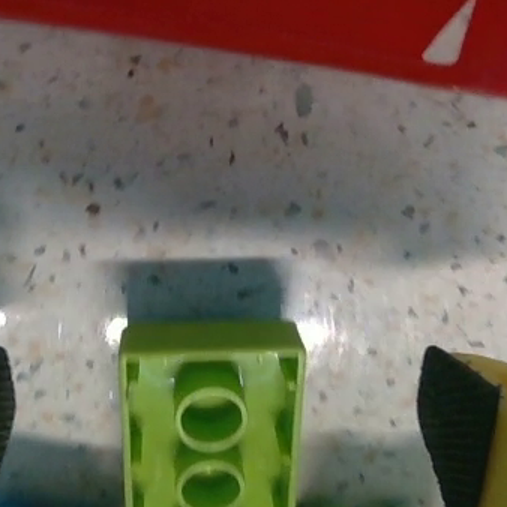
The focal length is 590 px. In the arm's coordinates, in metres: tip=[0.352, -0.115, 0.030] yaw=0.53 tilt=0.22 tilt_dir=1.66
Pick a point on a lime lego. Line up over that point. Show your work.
Lime lego: at (212, 423)
Going straight down, the gripper lands at: (212, 354)
Gap right in the image ~ -0.001 m
Gap up in the image ~ -0.015 m
Image right, in the arm's axes = (cos(yaw), sin(yaw)) = (cos(0.53), sin(0.53)) = (0.863, 0.506)
Image up, in the arm's axes = (-sin(yaw), cos(yaw)) = (-0.506, 0.863)
Move = gap right * image right + gap up * image up = -0.001 * (0.863, 0.506) + (-0.015) * (-0.506, 0.863) = (0.007, -0.013) m
New position = tip + move = (0.352, -0.115) + (0.007, -0.013) = (0.359, -0.128) m
Length of the move = sqrt(0.007**2 + (-0.013)**2) = 0.015 m
Lined up before moving (within 0.02 m)? 0.015 < 0.02, so yes
